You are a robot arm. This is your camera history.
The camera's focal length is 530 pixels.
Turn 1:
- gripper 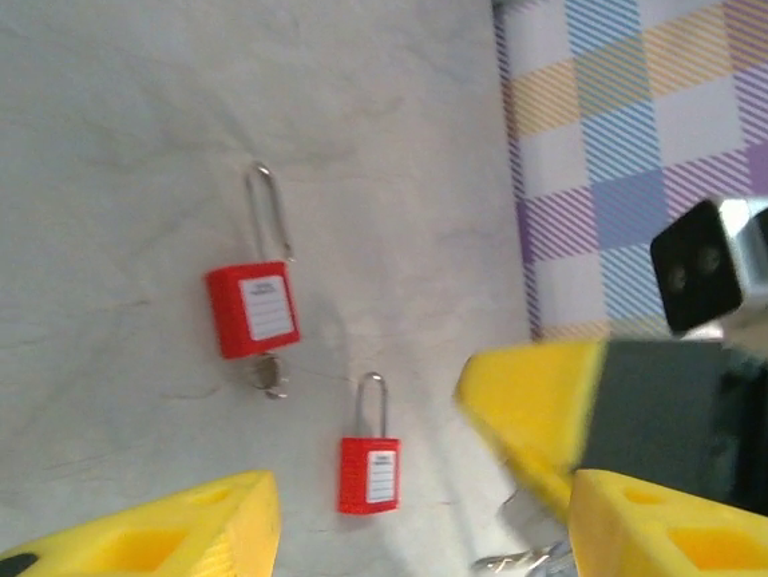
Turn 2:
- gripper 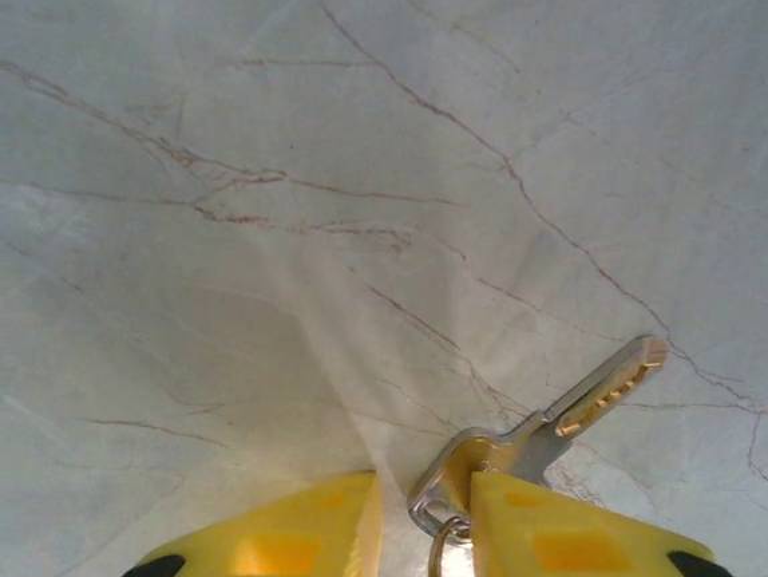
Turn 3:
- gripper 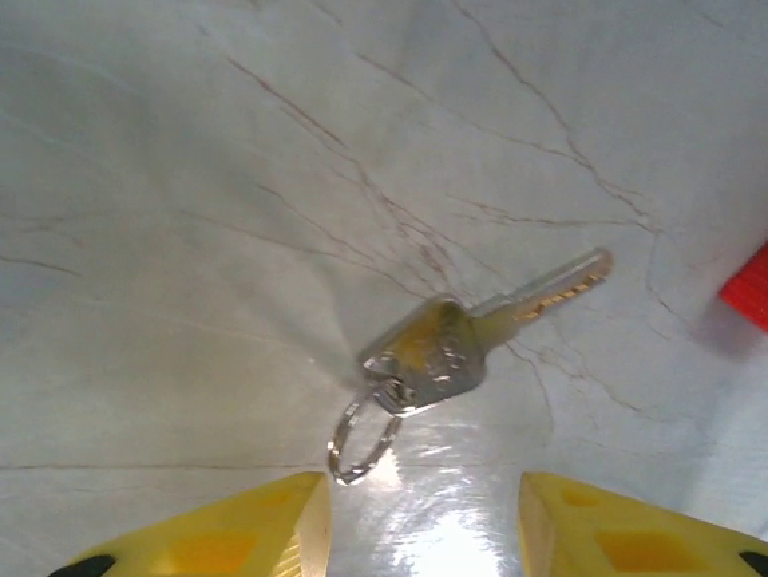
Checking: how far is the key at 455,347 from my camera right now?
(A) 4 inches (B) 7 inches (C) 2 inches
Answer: A
